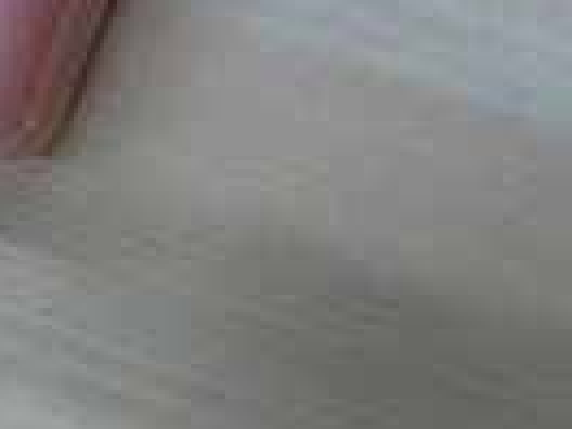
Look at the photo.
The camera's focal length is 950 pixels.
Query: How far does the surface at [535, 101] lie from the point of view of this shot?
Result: approx. 135 mm
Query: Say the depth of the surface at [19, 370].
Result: approx. 139 mm
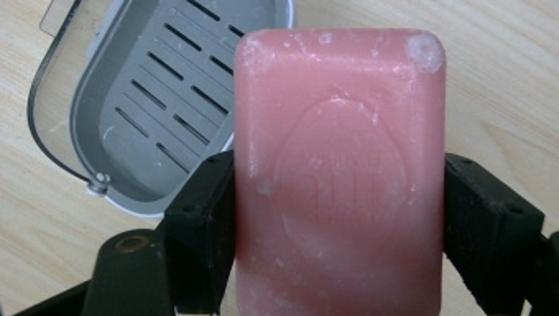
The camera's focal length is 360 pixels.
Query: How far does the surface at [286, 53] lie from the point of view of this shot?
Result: approx. 78 mm
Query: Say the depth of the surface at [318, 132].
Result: approx. 79 mm
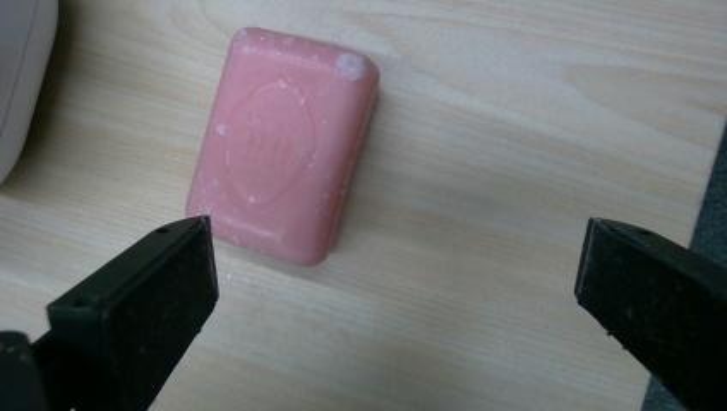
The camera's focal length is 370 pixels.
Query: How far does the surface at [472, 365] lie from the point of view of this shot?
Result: approx. 147 mm
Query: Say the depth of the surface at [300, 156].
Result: approx. 125 mm
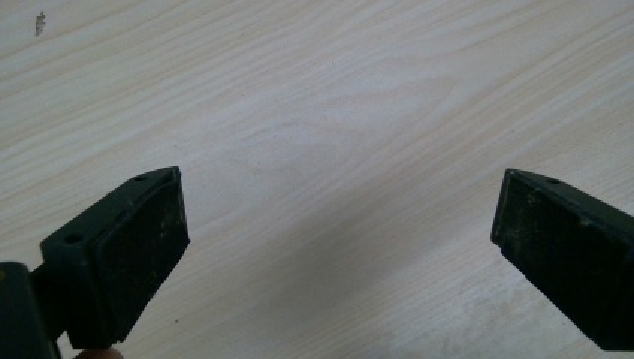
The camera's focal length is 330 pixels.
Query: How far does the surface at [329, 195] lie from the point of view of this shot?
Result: approx. 161 mm
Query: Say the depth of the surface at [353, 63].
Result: approx. 175 mm
